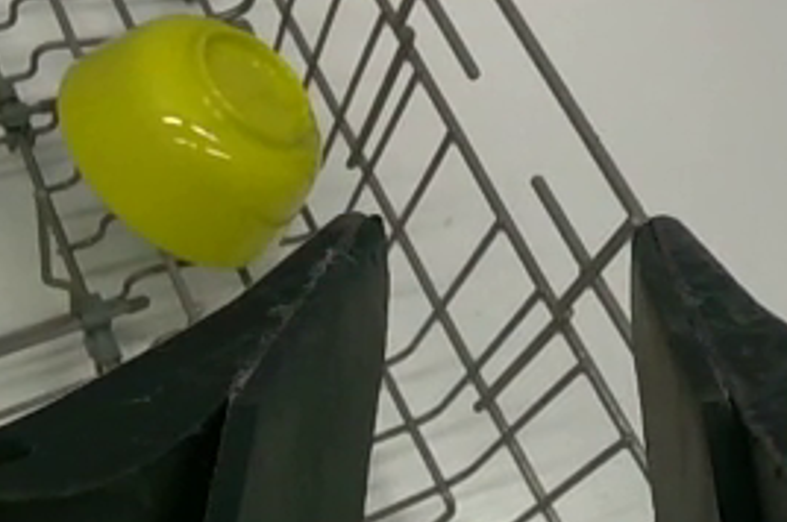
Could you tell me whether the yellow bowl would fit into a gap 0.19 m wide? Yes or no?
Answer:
yes
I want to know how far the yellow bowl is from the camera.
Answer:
0.435 m
